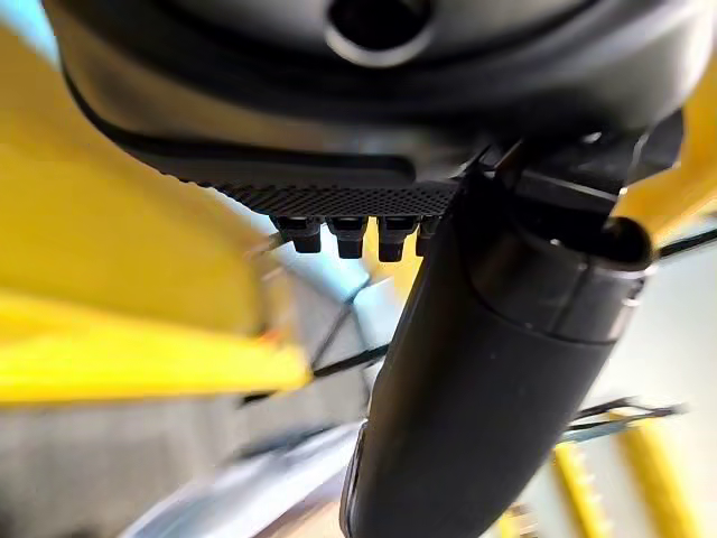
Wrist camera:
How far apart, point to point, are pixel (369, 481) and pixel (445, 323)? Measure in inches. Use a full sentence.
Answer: Pixel (369, 481) and pixel (445, 323) sit about 1.9in from each other.
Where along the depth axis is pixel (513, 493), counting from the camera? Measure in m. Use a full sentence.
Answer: Along the camera's viewing axis, pixel (513, 493) is 0.072m out.
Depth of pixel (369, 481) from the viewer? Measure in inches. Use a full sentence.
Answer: Pixel (369, 481) is at a depth of 3.2in.
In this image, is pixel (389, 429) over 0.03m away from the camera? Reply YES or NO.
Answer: YES
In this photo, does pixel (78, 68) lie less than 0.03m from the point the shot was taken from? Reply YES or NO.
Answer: NO
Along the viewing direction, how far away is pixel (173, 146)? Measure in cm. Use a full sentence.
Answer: Pixel (173, 146) lies at roughly 5.4cm from the camera.
